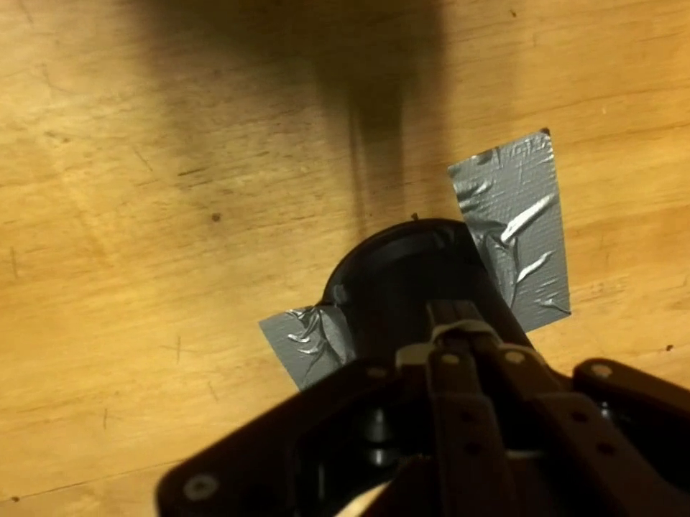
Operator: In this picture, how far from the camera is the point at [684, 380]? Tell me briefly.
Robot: Looks like 35.9 cm.
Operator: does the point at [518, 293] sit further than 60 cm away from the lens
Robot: No
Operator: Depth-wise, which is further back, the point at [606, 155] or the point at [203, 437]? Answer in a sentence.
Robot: The point at [203, 437] lies farther out.
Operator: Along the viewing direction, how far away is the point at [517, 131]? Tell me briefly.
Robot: Close to 23.0 cm.
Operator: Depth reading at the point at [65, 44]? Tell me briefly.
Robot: Close to 18.6 cm.
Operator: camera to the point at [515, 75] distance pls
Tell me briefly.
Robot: Somewhere near 21.5 cm.
